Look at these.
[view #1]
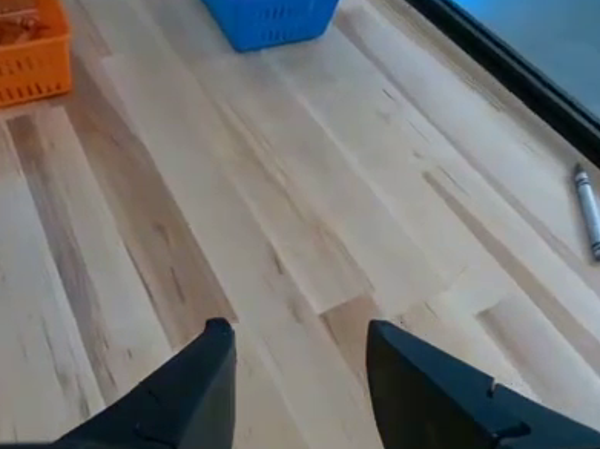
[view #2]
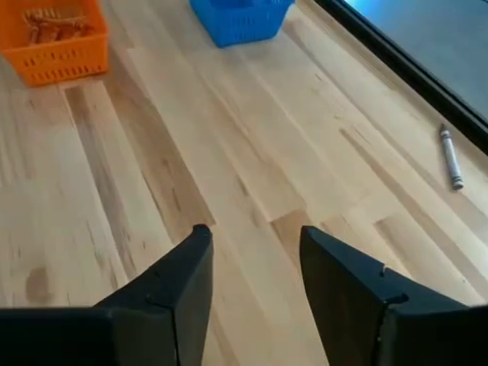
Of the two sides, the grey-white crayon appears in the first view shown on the right.
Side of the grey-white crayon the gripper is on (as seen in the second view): left
